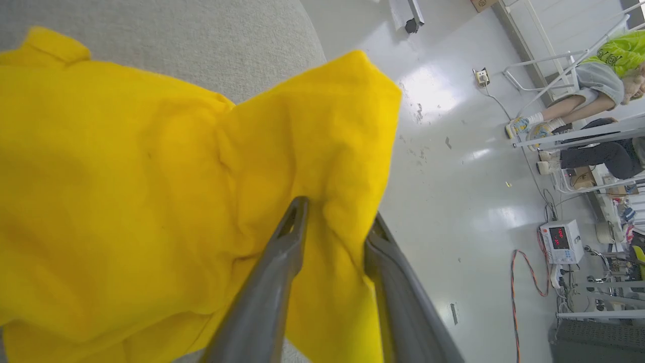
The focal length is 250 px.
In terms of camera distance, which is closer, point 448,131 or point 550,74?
point 448,131

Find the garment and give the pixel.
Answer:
[151,176]

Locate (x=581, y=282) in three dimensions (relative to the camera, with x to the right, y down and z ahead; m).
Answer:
(1.871, 0.724, 1.707)

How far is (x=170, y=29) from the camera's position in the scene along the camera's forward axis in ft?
0.494

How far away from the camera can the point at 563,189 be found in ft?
6.264

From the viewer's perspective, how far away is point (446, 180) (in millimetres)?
1002

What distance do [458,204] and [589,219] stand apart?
2.267 metres

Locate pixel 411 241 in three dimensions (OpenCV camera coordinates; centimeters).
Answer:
(28.5, 19.2, 80.0)

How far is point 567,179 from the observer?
1.884 metres

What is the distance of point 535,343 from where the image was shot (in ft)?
3.794

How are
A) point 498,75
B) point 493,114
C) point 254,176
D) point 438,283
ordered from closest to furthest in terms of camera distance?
point 254,176 → point 438,283 → point 493,114 → point 498,75

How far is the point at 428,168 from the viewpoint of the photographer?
3.104ft

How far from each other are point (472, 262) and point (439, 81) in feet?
2.668

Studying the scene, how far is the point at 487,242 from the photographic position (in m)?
1.077

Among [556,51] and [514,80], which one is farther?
[556,51]

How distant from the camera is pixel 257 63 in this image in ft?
0.613

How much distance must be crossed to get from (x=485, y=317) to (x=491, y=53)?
1.740m

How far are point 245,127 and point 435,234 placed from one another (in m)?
0.913
